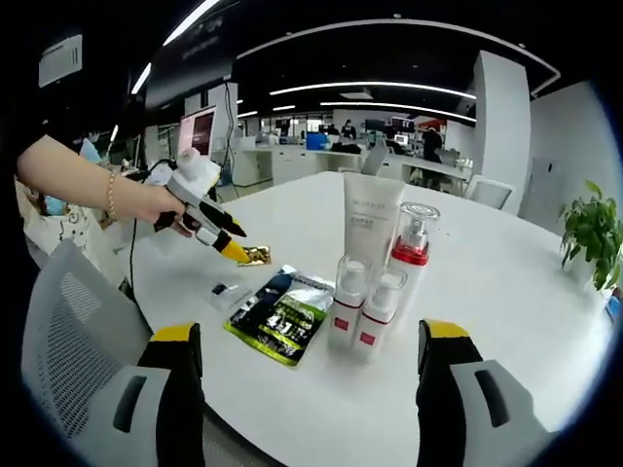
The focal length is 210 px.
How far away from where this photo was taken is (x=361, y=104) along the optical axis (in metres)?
4.777

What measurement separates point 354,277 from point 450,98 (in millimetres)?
6238

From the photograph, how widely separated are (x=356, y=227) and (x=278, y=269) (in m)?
0.204

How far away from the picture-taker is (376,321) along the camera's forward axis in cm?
16.3

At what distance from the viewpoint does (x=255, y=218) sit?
1.896ft

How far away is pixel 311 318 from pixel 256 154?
3921 millimetres

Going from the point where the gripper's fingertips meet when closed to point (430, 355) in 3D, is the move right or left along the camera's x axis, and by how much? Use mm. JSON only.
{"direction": "right", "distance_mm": 43}

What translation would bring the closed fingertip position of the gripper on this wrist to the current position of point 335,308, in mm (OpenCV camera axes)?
(15, 18, 64)

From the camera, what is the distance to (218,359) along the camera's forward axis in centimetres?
19.7

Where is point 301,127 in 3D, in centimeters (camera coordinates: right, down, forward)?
(-19.9, -288.9, 507.5)

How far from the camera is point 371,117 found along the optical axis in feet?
15.974

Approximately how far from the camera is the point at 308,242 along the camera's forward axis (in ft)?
1.490

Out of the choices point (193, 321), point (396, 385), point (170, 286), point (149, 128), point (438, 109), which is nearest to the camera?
point (396, 385)

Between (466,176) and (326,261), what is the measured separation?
2.543 meters

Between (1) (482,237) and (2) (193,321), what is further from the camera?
(1) (482,237)

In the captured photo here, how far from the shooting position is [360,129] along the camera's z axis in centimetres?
502.0

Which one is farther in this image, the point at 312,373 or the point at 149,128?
the point at 149,128

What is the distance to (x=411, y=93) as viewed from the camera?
13.460 ft

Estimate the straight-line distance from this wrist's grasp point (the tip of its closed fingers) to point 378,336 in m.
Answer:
0.079

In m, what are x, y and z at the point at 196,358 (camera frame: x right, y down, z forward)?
(-0.051, 0.057, 0.071)

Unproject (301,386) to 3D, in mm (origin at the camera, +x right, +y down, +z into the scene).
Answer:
(-8, 162, 176)

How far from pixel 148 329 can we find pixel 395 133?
5.443 m

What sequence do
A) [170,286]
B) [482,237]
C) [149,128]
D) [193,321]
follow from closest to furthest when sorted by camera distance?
[193,321] → [170,286] → [482,237] → [149,128]

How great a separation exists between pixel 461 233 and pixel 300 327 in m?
0.547

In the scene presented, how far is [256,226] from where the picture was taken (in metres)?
0.531

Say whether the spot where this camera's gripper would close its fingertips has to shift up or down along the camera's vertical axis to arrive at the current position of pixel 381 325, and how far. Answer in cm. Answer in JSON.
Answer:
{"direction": "down", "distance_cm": 2.6}
